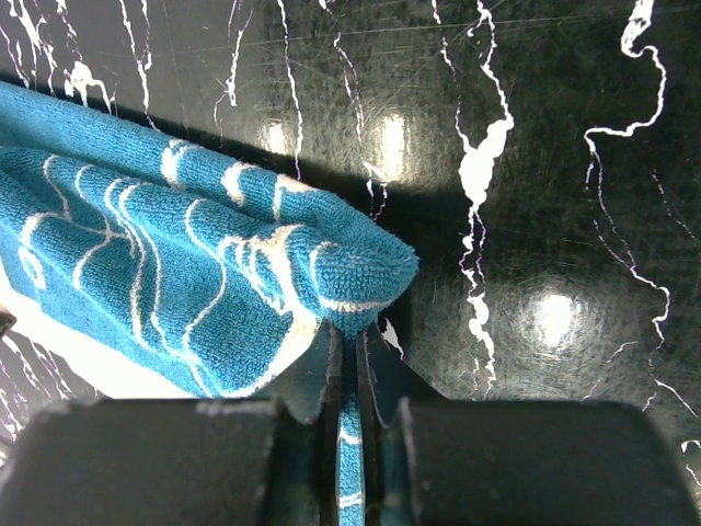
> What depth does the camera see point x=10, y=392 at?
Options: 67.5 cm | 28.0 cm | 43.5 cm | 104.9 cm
43.5 cm
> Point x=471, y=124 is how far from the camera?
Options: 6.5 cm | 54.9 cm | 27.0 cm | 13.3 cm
13.3 cm
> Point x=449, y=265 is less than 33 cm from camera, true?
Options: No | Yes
Yes
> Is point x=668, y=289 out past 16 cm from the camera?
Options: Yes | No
No
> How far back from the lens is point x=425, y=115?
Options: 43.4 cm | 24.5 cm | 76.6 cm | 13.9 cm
13.9 cm
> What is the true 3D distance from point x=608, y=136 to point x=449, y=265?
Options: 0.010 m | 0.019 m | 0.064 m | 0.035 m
0.064 m
